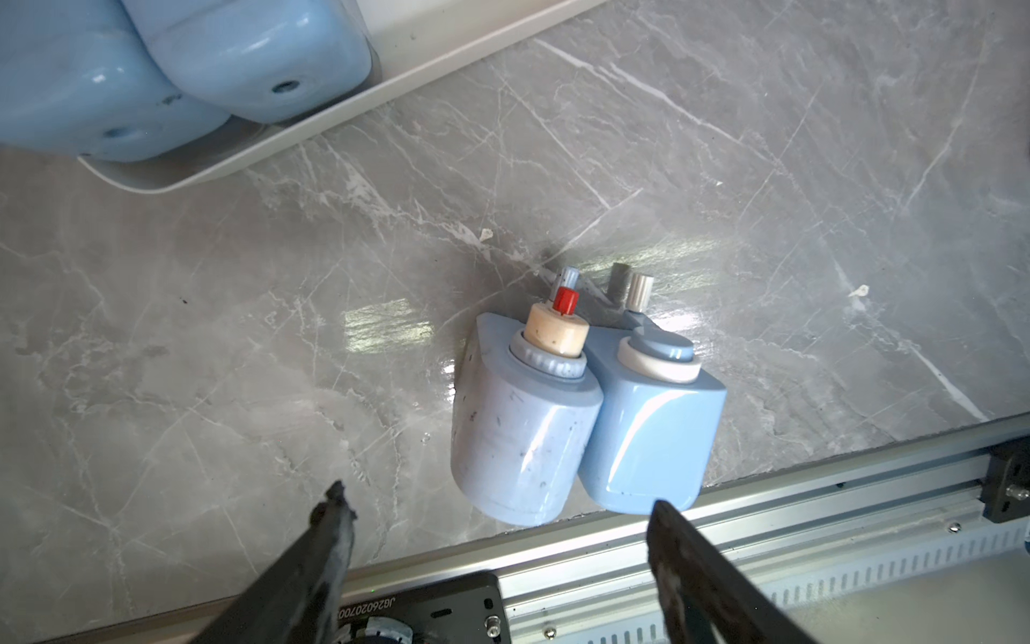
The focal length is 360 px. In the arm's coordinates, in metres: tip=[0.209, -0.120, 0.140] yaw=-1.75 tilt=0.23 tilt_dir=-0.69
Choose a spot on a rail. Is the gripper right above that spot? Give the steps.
Rail: pixel (776, 545)
Spot straight below the gripper: (491, 425)
Offset right in the image ≈ 0.237 m
Offset up in the image ≈ -0.173 m
Image right, in the arm's axes = (cos(yaw), sin(yaw)) = (cos(-1.75), sin(-1.75)) = (-0.178, -0.984)
Image up, in the arm's axes = (-sin(yaw), cos(yaw)) = (0.984, -0.178)
Move = offset right · image right + offset up · image up = 0.237 · (-0.178, -0.984) + (-0.173) · (0.984, -0.178) = (-0.212, -0.202) m
Goal = tip + move = (0.209, -0.120) + (-0.212, -0.202) = (-0.003, -0.322) m
Length of the move = √((-0.212)² + (-0.202)²) = 0.293 m
Lined up (within 0.02 m)? 0.293 ≥ 0.02, so no
